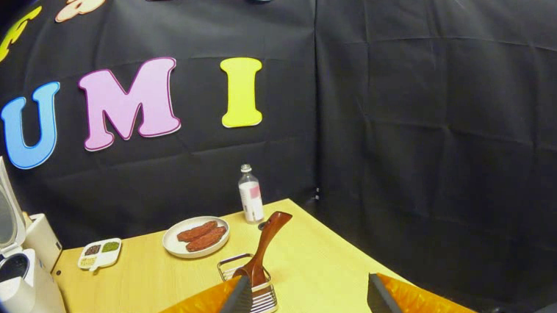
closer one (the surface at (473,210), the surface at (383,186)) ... the surface at (473,210)
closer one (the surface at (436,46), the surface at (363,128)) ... the surface at (436,46)
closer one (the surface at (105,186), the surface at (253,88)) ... the surface at (105,186)
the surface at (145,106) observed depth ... 73.0 centimetres
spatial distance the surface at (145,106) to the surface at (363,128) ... 85.8 centimetres
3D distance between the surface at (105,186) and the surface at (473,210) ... 130.4 centimetres
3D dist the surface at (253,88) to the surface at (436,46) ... 74.3 centimetres
